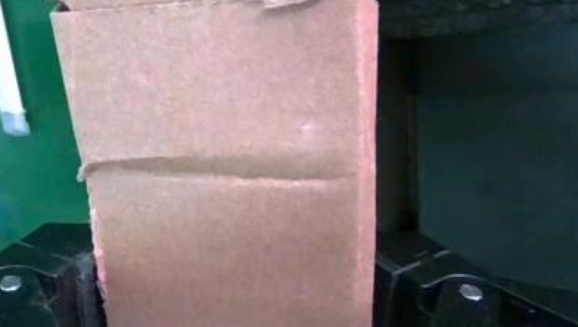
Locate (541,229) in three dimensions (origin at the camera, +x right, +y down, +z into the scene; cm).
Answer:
(15.2, 4.1, 42.3)

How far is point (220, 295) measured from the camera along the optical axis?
134 mm

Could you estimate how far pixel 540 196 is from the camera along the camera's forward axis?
0.416 metres

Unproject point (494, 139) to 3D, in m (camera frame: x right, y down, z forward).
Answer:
(0.122, -0.014, 0.415)

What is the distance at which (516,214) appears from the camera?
42.6 cm

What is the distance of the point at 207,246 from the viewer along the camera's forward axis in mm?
131

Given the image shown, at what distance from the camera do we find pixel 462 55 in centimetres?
40.3

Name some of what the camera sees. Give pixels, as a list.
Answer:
- small box (227,195)

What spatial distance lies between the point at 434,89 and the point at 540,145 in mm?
69

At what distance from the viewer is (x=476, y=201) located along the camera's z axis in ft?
1.420

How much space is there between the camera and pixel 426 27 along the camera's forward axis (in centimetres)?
34.4

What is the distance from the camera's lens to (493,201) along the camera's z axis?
42.8cm
